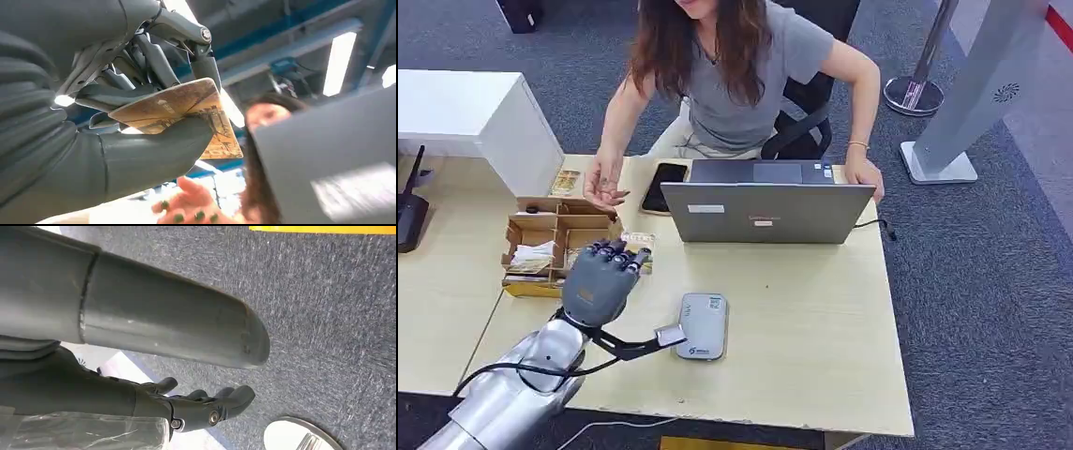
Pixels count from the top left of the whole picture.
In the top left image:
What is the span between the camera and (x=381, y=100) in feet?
0.559

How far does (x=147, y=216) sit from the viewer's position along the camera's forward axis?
0.525m

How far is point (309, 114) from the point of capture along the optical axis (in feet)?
0.644

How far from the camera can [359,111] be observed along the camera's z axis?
0.579 ft

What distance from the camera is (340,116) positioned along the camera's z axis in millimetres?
183
